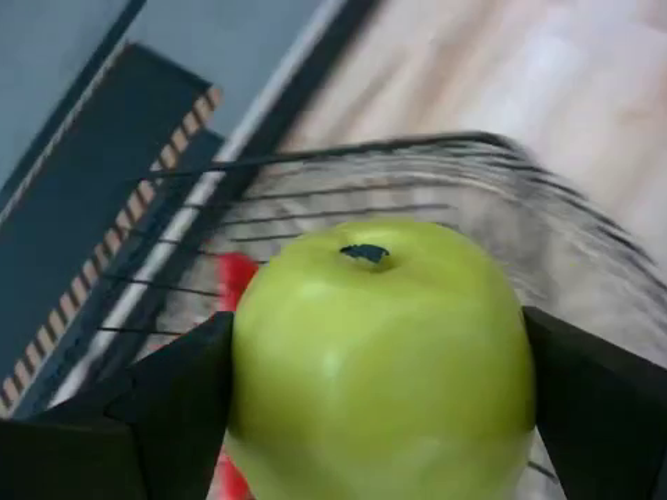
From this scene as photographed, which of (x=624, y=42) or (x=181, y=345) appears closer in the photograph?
(x=181, y=345)

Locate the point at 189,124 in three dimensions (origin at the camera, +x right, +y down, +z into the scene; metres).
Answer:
(-0.455, -0.397, 1.418)

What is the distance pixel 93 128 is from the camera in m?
1.525

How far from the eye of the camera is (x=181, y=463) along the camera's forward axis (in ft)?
0.244

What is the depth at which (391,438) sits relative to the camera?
0.074 metres

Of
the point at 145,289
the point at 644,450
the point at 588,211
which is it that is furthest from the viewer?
the point at 145,289

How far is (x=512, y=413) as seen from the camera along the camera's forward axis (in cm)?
8.3

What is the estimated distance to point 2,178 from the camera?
1.589 meters

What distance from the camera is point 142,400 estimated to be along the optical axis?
64 millimetres

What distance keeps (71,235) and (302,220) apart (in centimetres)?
136.4

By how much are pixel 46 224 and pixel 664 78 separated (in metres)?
1.667

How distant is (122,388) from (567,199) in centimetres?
31.0

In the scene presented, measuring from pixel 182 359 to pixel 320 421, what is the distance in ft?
0.086

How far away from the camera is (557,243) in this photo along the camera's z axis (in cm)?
30.3

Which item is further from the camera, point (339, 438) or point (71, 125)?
point (71, 125)

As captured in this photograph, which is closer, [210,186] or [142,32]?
[210,186]

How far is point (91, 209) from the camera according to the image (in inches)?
56.86

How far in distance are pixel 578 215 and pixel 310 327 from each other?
282 millimetres

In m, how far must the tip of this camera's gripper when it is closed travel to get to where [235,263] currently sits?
0.195

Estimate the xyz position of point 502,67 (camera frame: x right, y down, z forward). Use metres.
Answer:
(0.128, -0.139, 0.343)

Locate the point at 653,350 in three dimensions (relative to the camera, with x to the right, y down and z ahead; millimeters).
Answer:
(195, 62, 273)

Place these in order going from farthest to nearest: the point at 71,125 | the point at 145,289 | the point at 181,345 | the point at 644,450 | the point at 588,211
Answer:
the point at 71,125
the point at 145,289
the point at 588,211
the point at 181,345
the point at 644,450

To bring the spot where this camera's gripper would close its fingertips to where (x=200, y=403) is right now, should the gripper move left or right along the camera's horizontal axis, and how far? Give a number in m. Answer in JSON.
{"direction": "left", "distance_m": 0.033}

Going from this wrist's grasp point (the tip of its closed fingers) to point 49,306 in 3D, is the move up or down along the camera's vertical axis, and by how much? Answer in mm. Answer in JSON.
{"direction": "down", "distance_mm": 158}

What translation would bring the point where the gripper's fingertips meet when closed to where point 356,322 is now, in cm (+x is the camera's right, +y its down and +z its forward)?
(-0.5, -0.8, -3.3)

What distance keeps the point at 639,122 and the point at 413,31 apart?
182 millimetres

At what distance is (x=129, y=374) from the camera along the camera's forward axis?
0.073 meters
